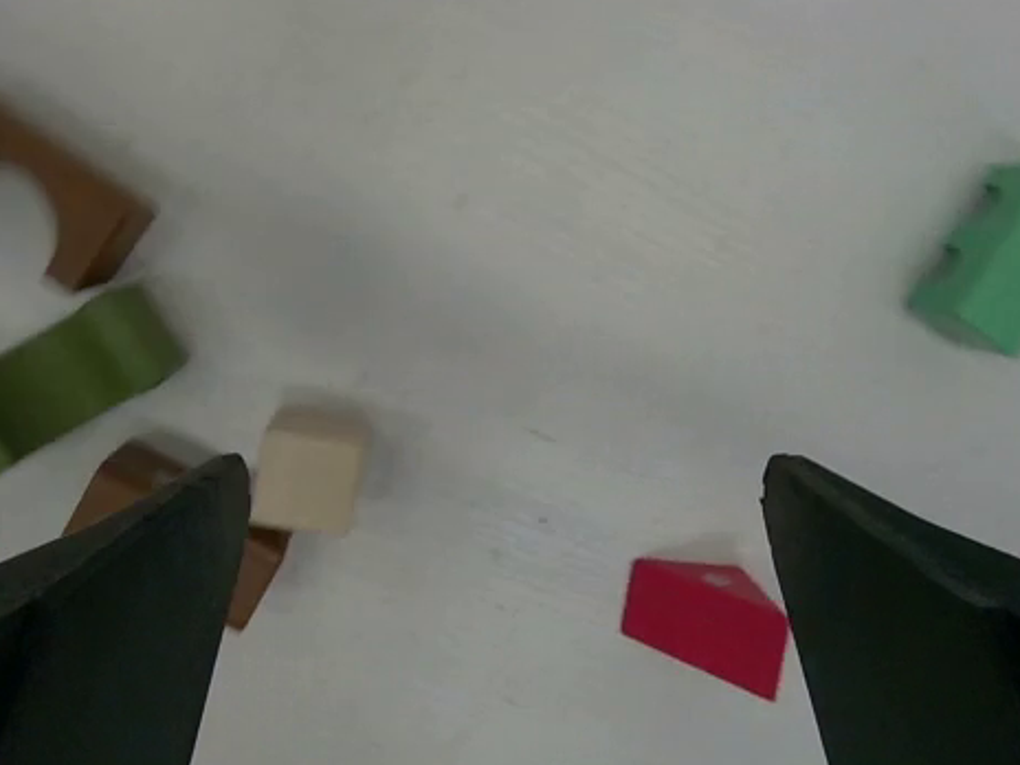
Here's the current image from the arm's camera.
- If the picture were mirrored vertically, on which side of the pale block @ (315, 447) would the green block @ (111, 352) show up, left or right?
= left
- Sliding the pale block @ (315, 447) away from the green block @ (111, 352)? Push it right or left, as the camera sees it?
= right
